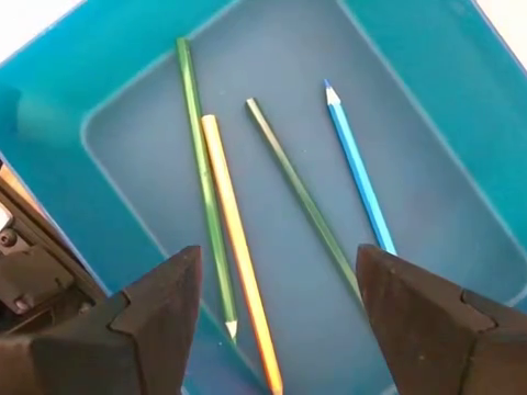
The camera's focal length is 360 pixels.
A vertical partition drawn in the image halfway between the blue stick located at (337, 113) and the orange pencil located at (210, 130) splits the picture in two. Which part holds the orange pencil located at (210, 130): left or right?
left
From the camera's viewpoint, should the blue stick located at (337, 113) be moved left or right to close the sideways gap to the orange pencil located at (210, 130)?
left
